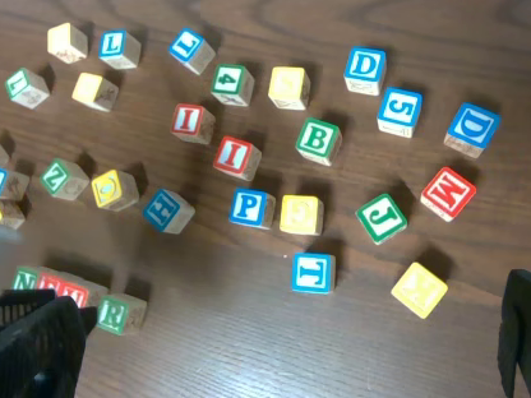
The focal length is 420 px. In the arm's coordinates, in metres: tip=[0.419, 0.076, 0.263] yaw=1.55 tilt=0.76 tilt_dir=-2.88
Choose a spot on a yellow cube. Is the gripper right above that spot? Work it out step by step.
Yellow cube: pixel (419, 290)
Spot straight below the gripper: (363, 301)
Gap right in the picture ≈ 0.044 m
Gap up in the picture ≈ 0.009 m
Picture right, in the arm's axes = (cos(yaw), sin(yaw)) = (cos(1.55), sin(1.55)) = (0.021, 1.000)
Picture up, in the arm's axes = (-sin(yaw), cos(yaw)) = (-1.000, 0.021)
Move = gap right × picture right + gap up × picture up = 0.044 × (0.021, 1.000) + 0.009 × (-1.000, 0.021) = (-0.008, 0.044) m
New position = tip + move = (0.419, 0.076) + (-0.008, 0.044) = (0.411, 0.120) m
Length of the move = √((-0.008)² + 0.044²) = 0.045 m
Lined up (within 0.02 m)? 0.045 ≥ 0.02, so no
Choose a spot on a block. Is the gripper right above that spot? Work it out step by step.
Block: pixel (448, 194)
Spot straight below the gripper: (363, 301)
Gap right in the picture ≈ 0.071 m
Gap up in the picture ≈ 0.080 m
Picture right, in the arm's axes = (cos(yaw), sin(yaw)) = (cos(1.55), sin(1.55)) = (0.021, 1.000)
Picture up, in the arm's axes = (-sin(yaw), cos(yaw)) = (-1.000, 0.021)
Move = gap right × picture right + gap up × picture up = 0.071 × (0.021, 1.000) + 0.080 × (-1.000, 0.021) = (-0.079, 0.073) m
New position = tip + move = (0.419, 0.076) + (-0.079, 0.073) = (0.340, 0.149) m
Length of the move = √((-0.079)² + 0.073²) = 0.108 m
Lined up (within 0.02 m)? 0.108 ≥ 0.02, so no
